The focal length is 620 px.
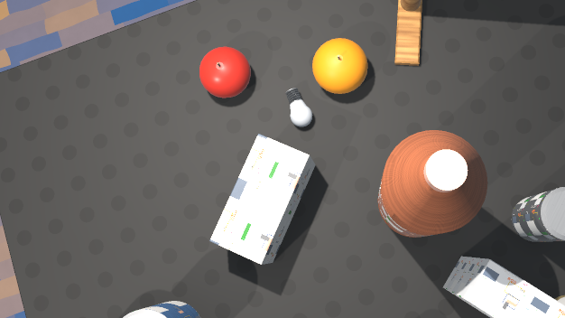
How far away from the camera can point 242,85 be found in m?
0.758

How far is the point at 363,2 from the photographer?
0.791 metres

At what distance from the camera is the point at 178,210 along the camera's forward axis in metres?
0.785

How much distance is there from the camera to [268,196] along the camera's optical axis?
0.686 metres

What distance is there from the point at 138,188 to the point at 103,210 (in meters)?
0.052

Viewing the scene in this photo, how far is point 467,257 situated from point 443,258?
5.2cm

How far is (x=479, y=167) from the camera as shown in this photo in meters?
0.503

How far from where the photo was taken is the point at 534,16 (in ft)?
2.490

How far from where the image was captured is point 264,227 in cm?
68.2

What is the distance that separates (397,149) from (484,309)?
0.554 feet

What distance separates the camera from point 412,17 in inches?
30.22

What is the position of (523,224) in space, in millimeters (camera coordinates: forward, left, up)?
(673, -266, -72)

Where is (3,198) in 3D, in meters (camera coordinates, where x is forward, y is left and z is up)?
(0.818, 0.355, -0.049)
